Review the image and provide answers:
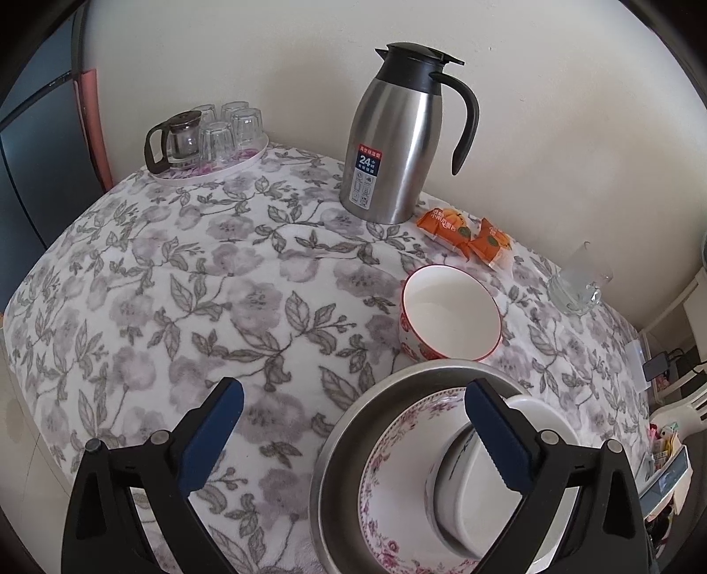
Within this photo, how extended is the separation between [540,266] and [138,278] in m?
0.669

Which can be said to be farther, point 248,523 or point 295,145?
point 295,145

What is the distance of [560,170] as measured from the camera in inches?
13.70

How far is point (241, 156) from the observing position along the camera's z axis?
17.52 inches

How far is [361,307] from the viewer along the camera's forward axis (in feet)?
1.024

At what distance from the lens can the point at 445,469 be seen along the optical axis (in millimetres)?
138

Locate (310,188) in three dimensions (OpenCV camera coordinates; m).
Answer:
(-0.071, -0.198, 0.433)

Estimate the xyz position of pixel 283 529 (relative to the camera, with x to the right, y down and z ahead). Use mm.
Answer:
(-59, 195, 169)

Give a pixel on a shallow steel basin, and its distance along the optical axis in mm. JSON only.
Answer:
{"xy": [340, 446], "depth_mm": 172}

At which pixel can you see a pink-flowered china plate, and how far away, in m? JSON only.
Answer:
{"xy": [397, 450], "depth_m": 0.194}

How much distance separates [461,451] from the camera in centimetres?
13.4

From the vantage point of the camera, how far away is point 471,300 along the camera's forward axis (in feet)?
0.955

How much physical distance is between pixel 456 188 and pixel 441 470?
499 millimetres

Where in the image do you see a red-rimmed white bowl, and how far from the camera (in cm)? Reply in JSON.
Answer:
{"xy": [450, 309], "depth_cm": 31.5}

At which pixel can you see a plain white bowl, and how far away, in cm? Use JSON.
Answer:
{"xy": [459, 481], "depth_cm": 11.4}

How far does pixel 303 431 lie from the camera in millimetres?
226

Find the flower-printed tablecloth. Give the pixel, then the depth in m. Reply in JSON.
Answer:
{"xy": [212, 282], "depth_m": 0.295}

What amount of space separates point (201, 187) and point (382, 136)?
1.069ft

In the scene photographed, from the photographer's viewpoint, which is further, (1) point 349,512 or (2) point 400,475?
(2) point 400,475

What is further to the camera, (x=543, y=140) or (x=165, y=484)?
(x=543, y=140)

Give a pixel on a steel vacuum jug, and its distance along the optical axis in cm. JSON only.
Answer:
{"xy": [393, 141], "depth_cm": 30.2}

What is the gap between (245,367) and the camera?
250 millimetres

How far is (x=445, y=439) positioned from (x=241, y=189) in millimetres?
463
